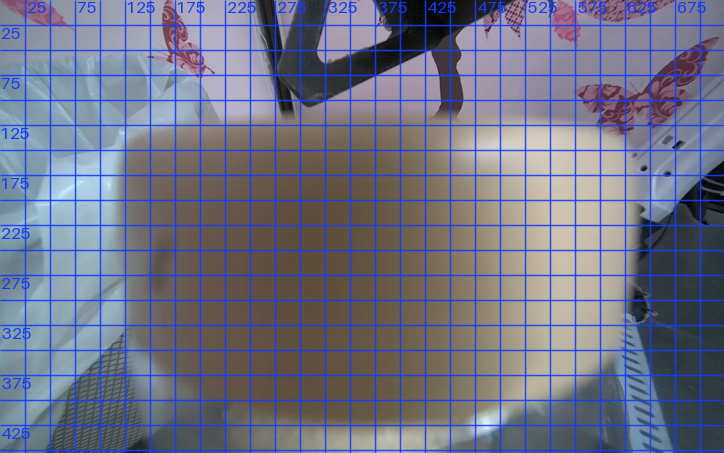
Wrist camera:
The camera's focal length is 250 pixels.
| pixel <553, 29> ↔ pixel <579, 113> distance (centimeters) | 18.0 |
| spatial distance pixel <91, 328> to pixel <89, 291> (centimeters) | 2.1 |
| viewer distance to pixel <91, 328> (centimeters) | 10.9 |
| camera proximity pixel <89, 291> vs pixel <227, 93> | pixel <89, 291> |
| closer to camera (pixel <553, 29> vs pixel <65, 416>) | pixel <65, 416> |
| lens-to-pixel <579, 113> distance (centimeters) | 56.0 |
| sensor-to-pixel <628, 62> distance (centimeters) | 48.5 |
